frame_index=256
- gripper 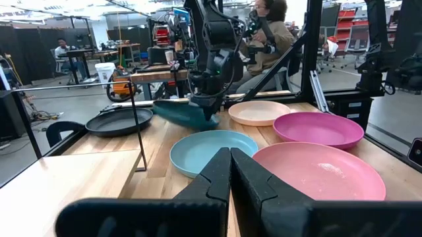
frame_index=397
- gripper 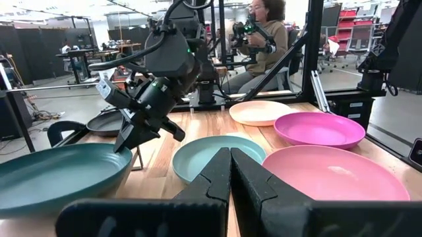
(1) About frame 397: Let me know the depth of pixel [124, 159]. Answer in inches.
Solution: About 15.0in.
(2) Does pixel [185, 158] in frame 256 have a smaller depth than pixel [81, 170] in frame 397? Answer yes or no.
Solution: No.
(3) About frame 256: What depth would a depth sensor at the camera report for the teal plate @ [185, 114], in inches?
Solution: About 23.4in.
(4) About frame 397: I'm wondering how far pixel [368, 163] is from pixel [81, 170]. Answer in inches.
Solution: About 19.6in.
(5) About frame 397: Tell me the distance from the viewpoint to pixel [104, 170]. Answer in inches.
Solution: About 15.0in.
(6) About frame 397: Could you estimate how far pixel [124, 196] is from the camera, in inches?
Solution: About 14.6in.
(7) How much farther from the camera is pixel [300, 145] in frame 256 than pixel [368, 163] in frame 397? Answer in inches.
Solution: 3.0in.
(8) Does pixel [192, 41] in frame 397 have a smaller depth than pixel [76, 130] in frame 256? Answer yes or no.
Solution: Yes.
